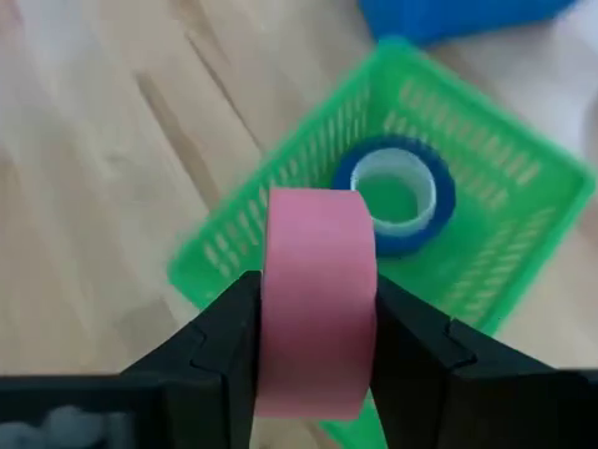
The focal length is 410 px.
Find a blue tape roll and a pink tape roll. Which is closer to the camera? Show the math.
Blue tape roll: pixel (394, 245), depth ≈ 19.3 cm
Pink tape roll: pixel (319, 276), depth ≈ 8.8 cm
Depths: 8.8 < 19.3
Closer to the camera: pink tape roll
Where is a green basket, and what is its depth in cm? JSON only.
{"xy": [523, 185], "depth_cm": 19.3}
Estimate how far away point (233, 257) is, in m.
0.188
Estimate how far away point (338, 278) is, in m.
0.088
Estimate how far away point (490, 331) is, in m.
0.156
